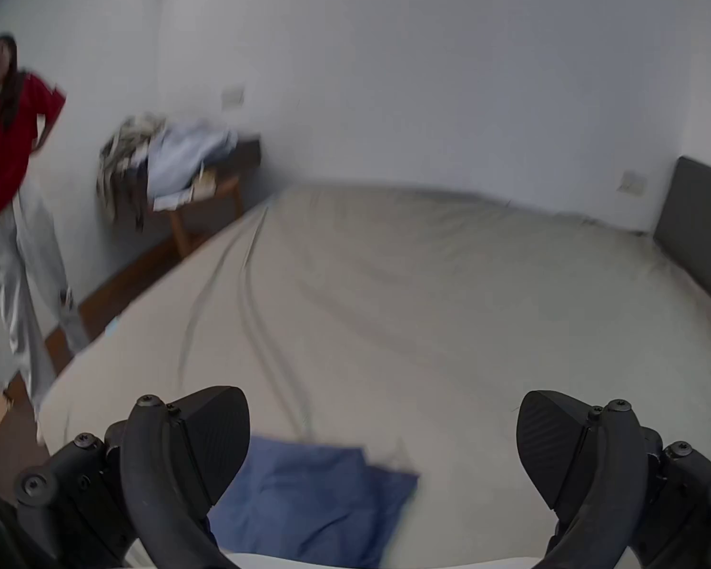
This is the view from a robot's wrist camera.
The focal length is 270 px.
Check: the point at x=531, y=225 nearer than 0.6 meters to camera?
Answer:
Nope.
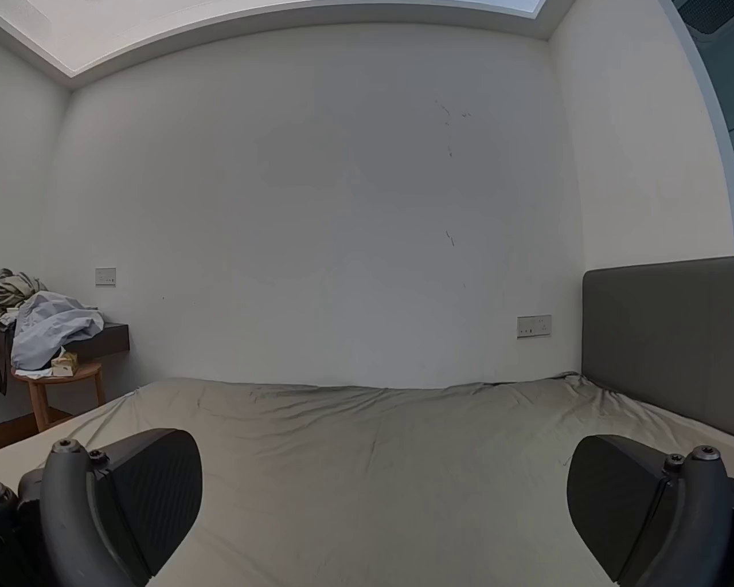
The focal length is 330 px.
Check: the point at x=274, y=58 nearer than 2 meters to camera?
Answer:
Yep.
